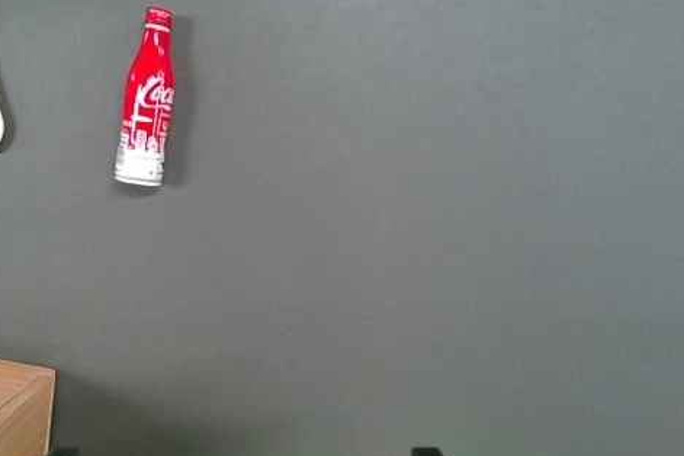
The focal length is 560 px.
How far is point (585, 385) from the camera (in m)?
0.693
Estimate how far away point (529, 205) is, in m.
0.649
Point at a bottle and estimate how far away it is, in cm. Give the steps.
Location: (150, 80)
Opposite edges: (137, 183), (160, 7)
Size in pixels = √((160 - 137)² + (183 - 7)²) = 177 px
Actual size ≈ 18.7 cm
Distance = focal length × actual size / size in pixels = 560 × 18.7 / 177 = 59.2 cm
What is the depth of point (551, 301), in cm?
67.1
